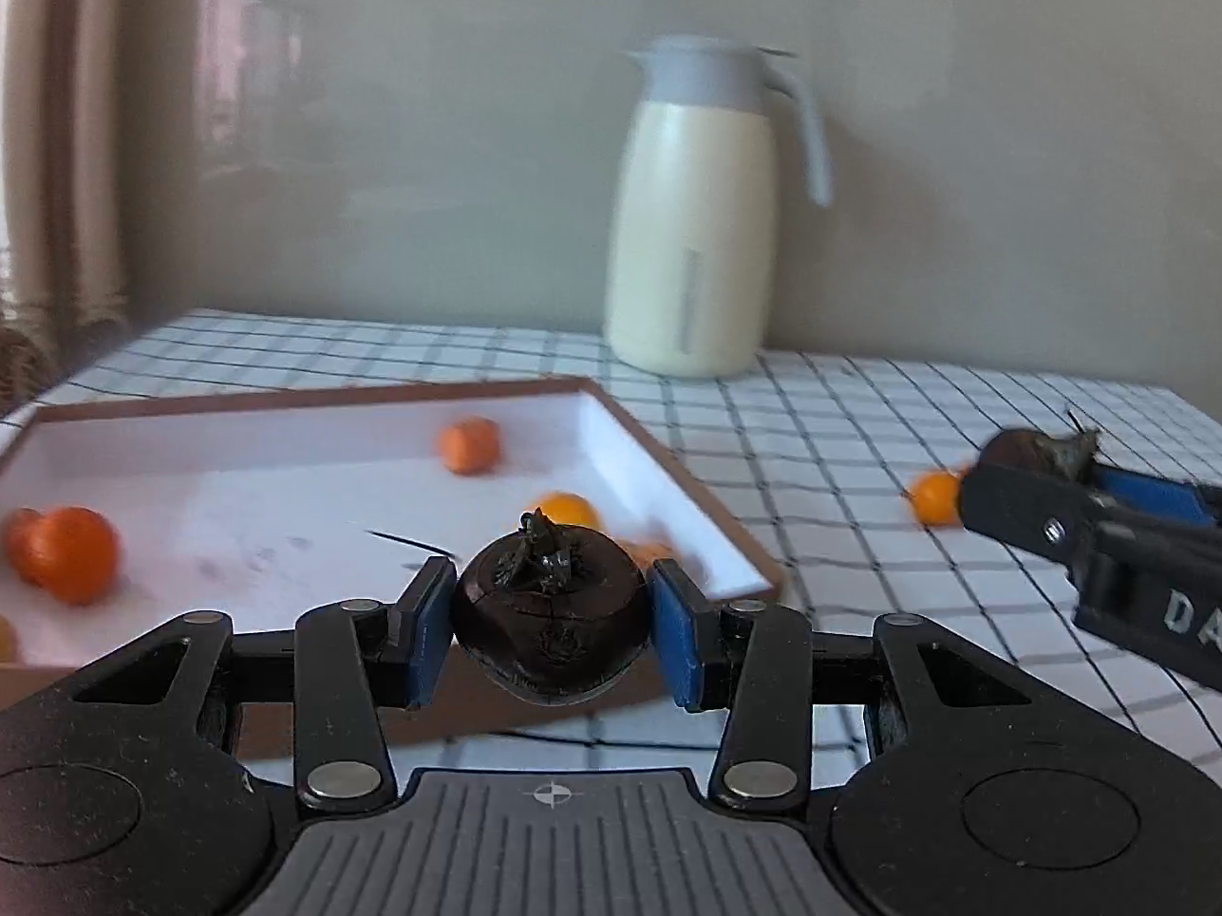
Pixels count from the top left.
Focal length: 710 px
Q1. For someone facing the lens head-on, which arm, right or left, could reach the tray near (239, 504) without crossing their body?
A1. right

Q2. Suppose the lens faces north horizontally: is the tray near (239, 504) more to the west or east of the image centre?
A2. west

